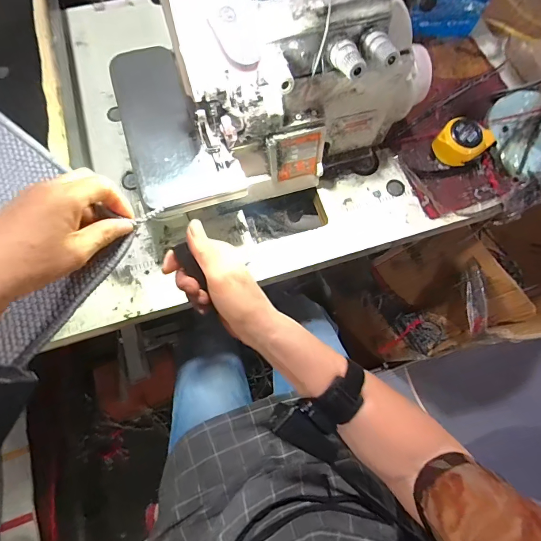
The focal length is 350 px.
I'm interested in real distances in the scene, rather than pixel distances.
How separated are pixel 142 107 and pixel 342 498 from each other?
50.5 cm

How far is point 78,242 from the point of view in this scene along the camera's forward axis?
0.268 m

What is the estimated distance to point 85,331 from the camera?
1.383 feet

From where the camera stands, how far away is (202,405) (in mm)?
552

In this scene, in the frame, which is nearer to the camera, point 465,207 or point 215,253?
point 215,253

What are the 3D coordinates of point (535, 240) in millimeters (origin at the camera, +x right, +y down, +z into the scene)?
(849, -95, 1112)

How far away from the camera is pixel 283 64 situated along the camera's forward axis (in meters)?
0.307

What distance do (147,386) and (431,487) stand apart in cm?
98.7

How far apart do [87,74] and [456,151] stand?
0.553m

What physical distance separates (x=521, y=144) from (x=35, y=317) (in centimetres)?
62.1

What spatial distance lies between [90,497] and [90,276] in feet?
3.339

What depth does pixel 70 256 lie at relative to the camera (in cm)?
26.0

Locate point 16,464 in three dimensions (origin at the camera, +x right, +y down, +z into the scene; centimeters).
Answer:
(-50.2, 38.2, 68.5)

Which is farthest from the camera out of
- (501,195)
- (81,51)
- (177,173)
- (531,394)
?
(531,394)

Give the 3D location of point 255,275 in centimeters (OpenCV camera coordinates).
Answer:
(-1.9, 0.6, 45.3)

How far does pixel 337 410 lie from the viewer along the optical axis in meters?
0.330

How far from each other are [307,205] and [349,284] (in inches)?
11.43

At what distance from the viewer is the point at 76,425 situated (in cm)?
103.4

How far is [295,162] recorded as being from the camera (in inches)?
16.81

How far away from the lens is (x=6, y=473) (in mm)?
681

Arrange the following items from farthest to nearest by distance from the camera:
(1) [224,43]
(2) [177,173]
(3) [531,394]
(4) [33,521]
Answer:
1. (3) [531,394]
2. (4) [33,521]
3. (2) [177,173]
4. (1) [224,43]

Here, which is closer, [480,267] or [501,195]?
[501,195]

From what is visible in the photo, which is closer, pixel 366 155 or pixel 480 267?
pixel 366 155
